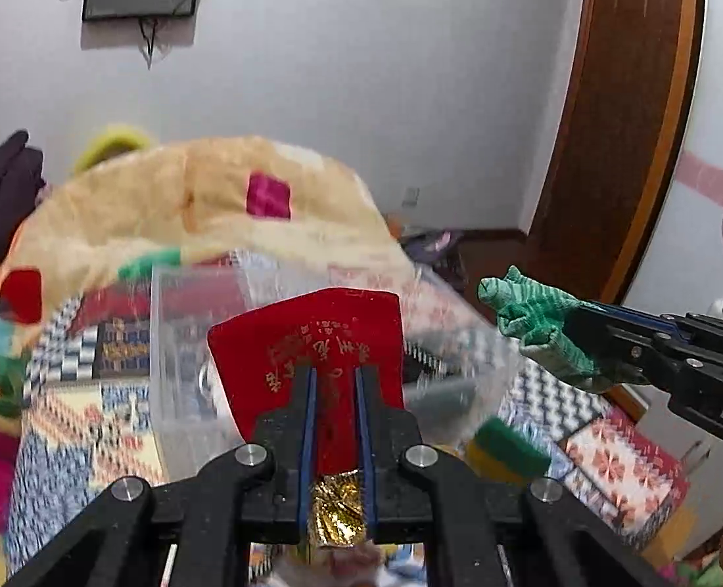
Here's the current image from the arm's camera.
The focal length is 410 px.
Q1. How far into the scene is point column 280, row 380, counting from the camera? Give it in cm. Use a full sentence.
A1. The distance from the camera to point column 280, row 380 is 13.7 centimetres.

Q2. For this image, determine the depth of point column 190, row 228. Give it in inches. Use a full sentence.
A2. From where the picture was taken, point column 190, row 228 is about 24.4 inches away.

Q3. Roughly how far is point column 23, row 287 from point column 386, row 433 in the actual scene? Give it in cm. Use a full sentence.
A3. The distance separating point column 23, row 287 and point column 386, row 433 is roughly 60.5 centimetres.

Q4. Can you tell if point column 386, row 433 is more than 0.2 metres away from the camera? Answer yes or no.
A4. No.

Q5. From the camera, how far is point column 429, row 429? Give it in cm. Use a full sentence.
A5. Measured from the camera, point column 429, row 429 is 27.7 centimetres away.

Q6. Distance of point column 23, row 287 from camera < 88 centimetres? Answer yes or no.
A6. Yes.

